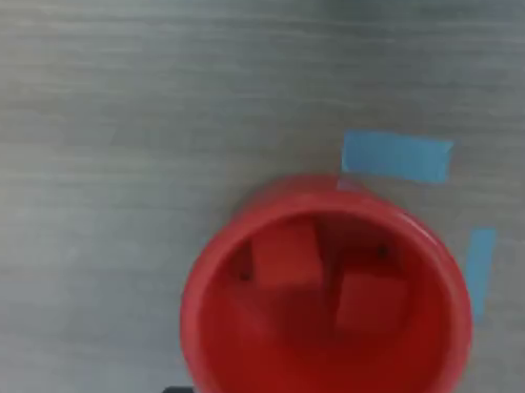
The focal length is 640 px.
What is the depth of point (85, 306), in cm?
29.4
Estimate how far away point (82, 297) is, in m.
0.293
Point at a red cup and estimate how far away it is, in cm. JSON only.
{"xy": [330, 326], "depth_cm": 28.1}
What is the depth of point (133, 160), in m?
0.277
